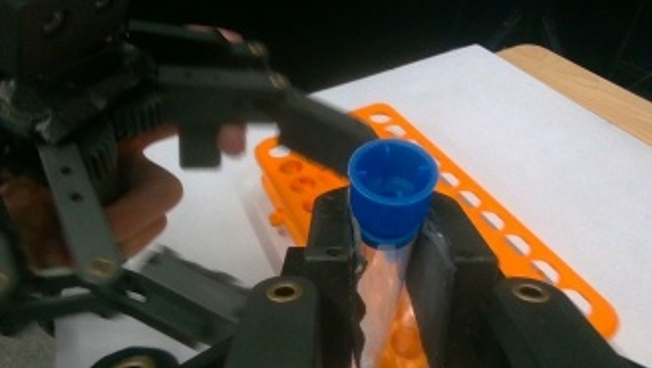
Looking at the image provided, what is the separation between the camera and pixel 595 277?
0.286 m

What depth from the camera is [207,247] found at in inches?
13.16

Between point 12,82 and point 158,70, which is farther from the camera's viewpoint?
point 158,70

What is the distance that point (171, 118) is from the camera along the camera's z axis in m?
0.169

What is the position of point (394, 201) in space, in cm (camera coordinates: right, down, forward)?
(1.1, 0.3, 6.6)

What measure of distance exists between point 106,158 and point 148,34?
5.8cm

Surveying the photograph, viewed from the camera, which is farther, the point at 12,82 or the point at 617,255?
the point at 617,255

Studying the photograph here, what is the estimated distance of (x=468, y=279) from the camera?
0.224 ft

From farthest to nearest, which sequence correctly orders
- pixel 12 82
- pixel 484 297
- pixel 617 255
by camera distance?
1. pixel 617 255
2. pixel 12 82
3. pixel 484 297

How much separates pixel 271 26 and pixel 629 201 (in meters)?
0.898

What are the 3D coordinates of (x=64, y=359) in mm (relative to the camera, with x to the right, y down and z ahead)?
(-168, 113, 276)

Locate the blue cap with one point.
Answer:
(392, 191)

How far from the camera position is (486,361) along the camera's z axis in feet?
0.227

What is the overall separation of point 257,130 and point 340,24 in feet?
2.718

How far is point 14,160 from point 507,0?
1.563 metres

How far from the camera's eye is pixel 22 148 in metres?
0.144

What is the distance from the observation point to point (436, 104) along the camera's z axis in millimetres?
457

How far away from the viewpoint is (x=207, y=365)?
6.1 cm
